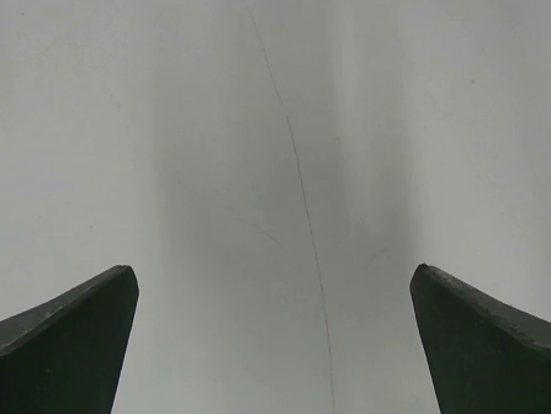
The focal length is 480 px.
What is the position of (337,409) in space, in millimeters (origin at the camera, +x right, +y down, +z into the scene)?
(37, 121, 282)

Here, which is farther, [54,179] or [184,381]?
[54,179]

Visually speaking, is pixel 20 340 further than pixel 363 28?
No

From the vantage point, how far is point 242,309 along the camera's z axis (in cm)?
30.3

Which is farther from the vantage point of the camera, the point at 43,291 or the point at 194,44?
the point at 43,291

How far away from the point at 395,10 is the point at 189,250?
19.4cm

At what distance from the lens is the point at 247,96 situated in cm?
30.9

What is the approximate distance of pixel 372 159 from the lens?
28.2 cm

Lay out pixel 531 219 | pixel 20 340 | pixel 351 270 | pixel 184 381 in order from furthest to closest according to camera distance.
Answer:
pixel 184 381
pixel 351 270
pixel 531 219
pixel 20 340

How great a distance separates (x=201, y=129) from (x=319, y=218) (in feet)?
0.323

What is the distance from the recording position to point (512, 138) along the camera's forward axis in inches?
10.22

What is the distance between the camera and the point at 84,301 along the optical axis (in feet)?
0.370

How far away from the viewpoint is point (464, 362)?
0.108m

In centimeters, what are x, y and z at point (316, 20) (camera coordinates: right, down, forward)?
(2.5, -11.4, 29.7)

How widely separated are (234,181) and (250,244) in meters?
0.041

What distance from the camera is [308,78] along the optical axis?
0.297 metres

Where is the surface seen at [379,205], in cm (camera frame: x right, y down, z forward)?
(6.0, -0.1, 28.0)

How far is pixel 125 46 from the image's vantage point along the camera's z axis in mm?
339

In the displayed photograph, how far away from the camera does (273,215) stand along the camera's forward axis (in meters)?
0.300

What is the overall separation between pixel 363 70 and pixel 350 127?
0.112 ft

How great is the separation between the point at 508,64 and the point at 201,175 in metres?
0.192

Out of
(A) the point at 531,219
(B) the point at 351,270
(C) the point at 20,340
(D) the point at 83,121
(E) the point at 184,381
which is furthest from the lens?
(D) the point at 83,121

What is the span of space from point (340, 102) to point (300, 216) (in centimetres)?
7.2
